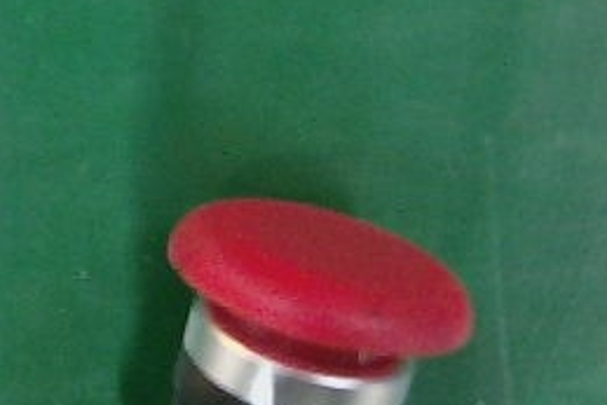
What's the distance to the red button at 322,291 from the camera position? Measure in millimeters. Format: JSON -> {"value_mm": 132}
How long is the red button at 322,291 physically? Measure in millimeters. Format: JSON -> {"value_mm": 39}
